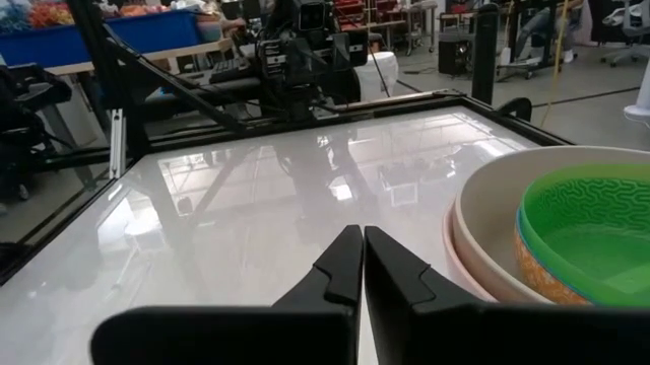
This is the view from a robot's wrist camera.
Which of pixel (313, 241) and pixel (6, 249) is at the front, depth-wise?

Pixel (313, 241)

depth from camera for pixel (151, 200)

Around 51.4cm

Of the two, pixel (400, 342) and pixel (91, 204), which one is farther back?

Pixel (91, 204)

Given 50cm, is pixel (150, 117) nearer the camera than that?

Nope

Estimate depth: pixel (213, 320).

Around 3.4cm

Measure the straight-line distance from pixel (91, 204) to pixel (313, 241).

Around 41.2cm

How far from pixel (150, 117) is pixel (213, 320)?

Around 84.8cm

